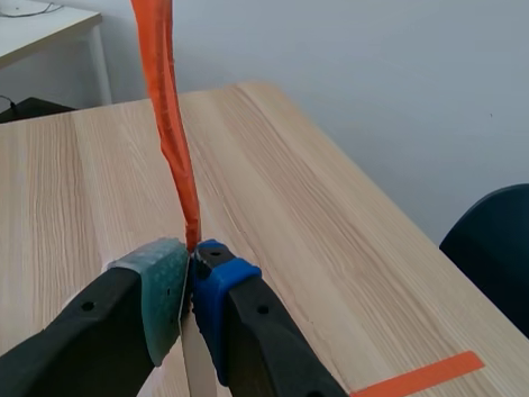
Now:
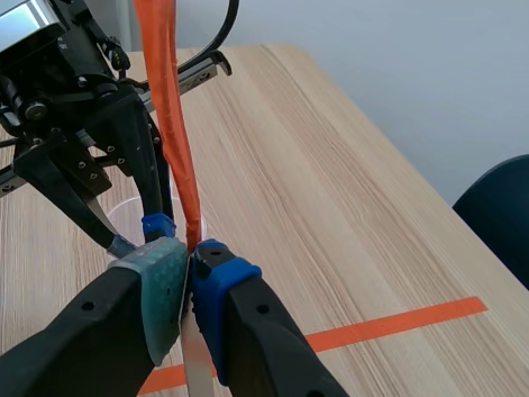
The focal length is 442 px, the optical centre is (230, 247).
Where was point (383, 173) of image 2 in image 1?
[364, 216]
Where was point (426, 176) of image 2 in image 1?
[417, 199]
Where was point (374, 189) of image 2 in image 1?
[355, 235]
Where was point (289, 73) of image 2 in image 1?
[262, 114]
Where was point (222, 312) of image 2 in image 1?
on the gripper
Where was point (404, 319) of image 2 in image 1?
[394, 386]
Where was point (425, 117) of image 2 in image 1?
[409, 141]
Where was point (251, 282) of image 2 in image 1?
on the gripper
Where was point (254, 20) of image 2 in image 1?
[228, 59]
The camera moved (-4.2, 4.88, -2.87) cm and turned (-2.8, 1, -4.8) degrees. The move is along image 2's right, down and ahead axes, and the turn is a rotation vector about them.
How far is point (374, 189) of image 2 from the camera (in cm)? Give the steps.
In image 1: (355, 235)
Lens distortion: small
Without the rotation = (355, 235) rotated by (2.8, -1, 4.8) degrees = (348, 224)
Disparity in y = 224 - 189 = 35 px
Pixels from centre = 224 - 247 = -23 px
Depth = (focal length * move down - pixels from centre * move ahead) / disparity = (442 * 4.88 - (-23) * (-2.87)) / 35 = (2156.96 - 66.01) / 35 = 2090.95 / 35 = 59.7 cm
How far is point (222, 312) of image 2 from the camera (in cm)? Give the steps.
In image 1: it moves with the camera, so can't triangulate
Depth by eye: about 10.2 cm
